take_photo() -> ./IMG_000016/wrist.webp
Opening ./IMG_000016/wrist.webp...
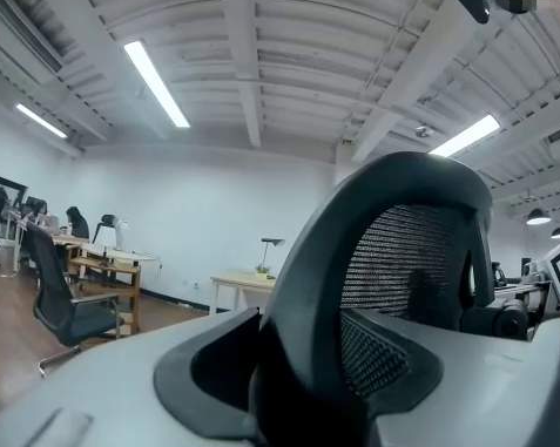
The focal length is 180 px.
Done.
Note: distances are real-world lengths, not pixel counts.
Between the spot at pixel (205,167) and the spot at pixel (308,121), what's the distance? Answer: 5.8 feet
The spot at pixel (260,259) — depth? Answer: 8.5 feet
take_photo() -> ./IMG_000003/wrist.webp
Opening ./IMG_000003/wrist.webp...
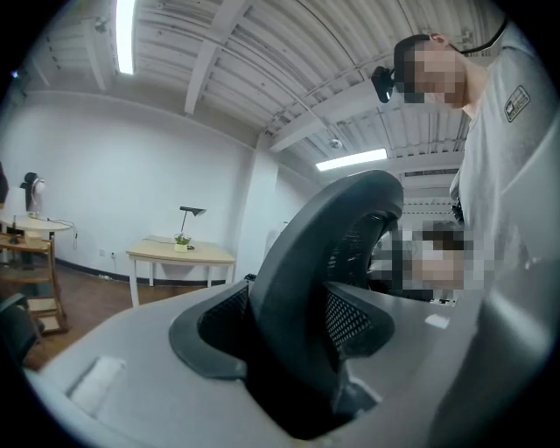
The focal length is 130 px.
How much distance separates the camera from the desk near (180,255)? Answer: 3.2 feet
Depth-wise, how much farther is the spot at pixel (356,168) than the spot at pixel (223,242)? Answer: 2.7 feet
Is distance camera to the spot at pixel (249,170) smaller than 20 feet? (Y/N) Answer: Y
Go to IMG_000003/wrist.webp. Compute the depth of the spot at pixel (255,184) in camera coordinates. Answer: 7.3 feet
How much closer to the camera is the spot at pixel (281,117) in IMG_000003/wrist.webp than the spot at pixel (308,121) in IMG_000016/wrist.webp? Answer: 1.7 feet
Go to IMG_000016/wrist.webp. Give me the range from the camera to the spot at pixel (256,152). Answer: 9.0 feet
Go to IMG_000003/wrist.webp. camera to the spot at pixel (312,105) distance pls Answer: 5.2 feet
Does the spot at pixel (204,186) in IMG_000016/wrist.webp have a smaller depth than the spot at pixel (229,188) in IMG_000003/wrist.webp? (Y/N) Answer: N
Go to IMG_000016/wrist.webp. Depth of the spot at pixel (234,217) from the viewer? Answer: 8.7 feet
